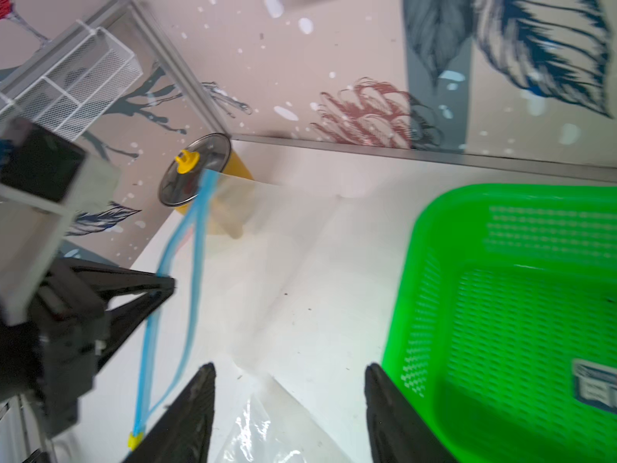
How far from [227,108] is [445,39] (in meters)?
0.538

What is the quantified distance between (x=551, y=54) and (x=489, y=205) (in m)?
0.183

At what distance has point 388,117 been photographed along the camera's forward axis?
47.5 cm

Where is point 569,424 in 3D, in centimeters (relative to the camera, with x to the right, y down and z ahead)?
(22.6, 15.6, 24.6)

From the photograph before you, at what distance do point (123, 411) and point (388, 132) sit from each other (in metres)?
0.655

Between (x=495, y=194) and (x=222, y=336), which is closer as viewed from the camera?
(x=495, y=194)

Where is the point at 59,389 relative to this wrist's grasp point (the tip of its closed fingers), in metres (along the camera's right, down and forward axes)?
(-0.120, 0.025, 0.028)

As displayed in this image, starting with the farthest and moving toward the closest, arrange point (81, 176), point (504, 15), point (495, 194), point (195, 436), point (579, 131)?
point (579, 131), point (504, 15), point (495, 194), point (81, 176), point (195, 436)

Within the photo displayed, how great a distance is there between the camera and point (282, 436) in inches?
12.60

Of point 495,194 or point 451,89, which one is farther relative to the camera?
point 451,89

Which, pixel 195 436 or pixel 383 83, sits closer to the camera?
pixel 195 436

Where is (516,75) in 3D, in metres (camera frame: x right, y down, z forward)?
(0.256, -0.180, 0.339)

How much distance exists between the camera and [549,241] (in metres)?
0.281

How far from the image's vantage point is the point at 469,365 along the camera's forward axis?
29.0 centimetres

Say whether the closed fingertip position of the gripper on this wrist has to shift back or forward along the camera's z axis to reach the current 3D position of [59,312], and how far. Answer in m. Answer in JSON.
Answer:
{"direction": "forward", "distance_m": 0.029}

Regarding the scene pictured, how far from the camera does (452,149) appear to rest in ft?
1.496

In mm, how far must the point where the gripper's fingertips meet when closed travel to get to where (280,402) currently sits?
293

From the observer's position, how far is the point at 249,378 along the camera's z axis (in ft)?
1.215

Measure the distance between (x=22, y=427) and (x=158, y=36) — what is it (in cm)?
82.5

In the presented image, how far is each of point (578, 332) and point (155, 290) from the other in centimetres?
39.5

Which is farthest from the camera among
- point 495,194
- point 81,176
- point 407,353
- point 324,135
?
point 324,135

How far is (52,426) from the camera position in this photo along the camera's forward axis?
0.128 m

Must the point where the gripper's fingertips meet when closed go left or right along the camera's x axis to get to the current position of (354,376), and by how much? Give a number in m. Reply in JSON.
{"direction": "right", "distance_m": 0.062}

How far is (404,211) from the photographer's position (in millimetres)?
415

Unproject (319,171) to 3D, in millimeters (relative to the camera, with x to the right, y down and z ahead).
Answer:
(20, -115, 530)

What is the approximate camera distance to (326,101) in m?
0.515

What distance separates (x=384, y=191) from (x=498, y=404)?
0.942ft
